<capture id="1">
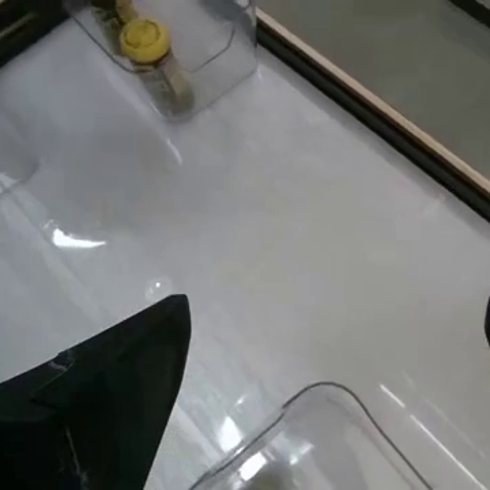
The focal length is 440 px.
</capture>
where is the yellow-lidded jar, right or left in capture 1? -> Left
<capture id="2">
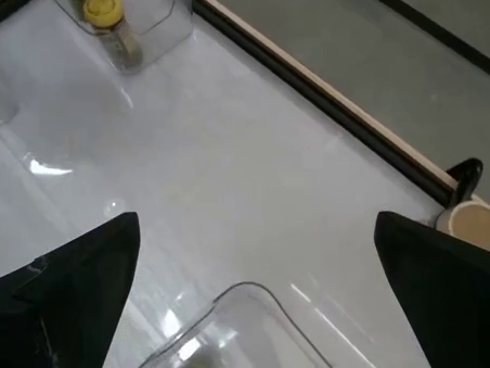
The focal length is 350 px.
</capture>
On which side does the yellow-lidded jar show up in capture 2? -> Left
